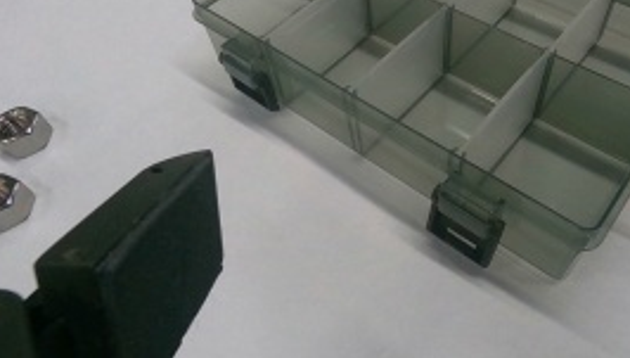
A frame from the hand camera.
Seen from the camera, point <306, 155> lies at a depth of 9.0 in.
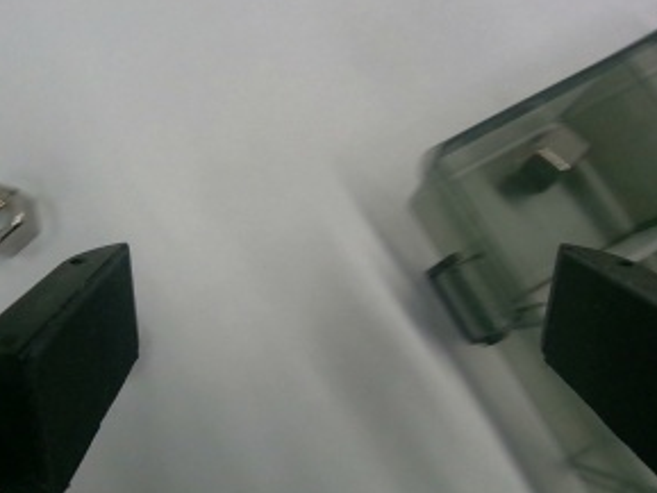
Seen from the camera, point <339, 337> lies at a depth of 6.3 in.
